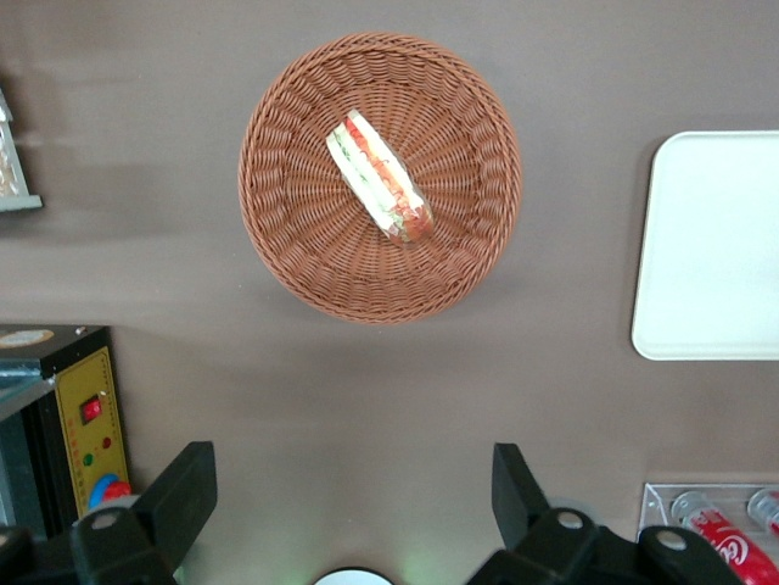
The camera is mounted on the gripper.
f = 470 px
How wide must the gripper open to fit around the round reddish-brown basket at (x=293, y=256)?
Answer:
Around 11.6 inches, I'd say.
Would you mind estimating how wide the sandwich at (x=380, y=179) is?
Answer:
About 2.1 inches across.
For the sandwich at (x=380, y=179) and the yellow panel at (x=85, y=427), whose distance to the camera is larger?
Answer:
Looks like the yellow panel.
The cream tray at (x=718, y=244) — depth?
Answer:
Depth: 21.8 inches.
